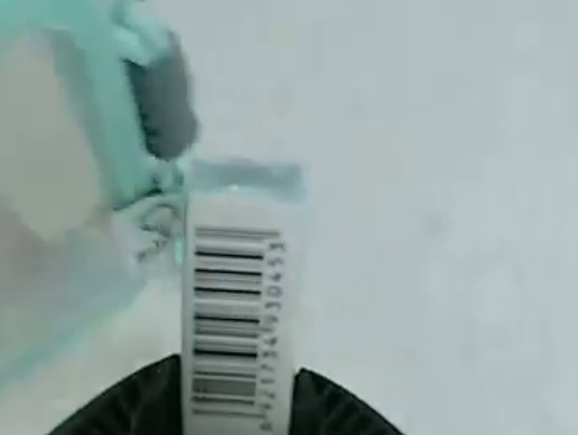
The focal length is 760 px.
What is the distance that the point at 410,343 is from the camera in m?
0.309

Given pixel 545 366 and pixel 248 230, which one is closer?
pixel 248 230

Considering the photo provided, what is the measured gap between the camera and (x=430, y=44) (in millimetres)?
342

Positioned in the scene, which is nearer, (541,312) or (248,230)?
(248,230)

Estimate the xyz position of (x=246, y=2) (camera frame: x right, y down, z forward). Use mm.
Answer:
(-19, -93, 338)

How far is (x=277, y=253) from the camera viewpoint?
114mm

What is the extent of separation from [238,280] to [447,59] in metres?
0.250

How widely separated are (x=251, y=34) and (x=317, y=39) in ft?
0.094

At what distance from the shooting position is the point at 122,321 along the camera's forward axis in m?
0.303

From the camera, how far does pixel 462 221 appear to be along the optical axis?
12.75 inches

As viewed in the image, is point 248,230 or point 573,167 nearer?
point 248,230

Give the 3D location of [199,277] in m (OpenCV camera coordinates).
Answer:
(-0.014, 0.009, 0.116)

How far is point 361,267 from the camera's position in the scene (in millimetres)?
315

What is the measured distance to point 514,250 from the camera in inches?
12.72

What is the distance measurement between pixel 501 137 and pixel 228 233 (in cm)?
24.6

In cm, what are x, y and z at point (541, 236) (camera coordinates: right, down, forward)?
(10.7, 0.8, 32.6)

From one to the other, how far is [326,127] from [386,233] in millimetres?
52

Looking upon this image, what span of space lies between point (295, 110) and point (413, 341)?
0.359 feet

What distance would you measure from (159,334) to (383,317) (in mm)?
92

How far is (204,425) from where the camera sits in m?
0.126

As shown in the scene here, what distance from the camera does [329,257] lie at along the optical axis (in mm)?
315
